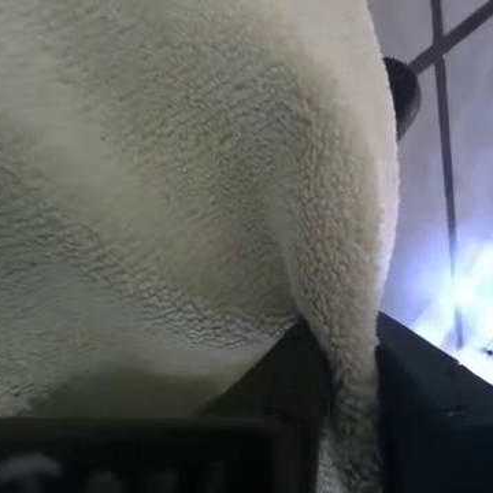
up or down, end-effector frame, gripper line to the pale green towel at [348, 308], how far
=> 0.5 inches up
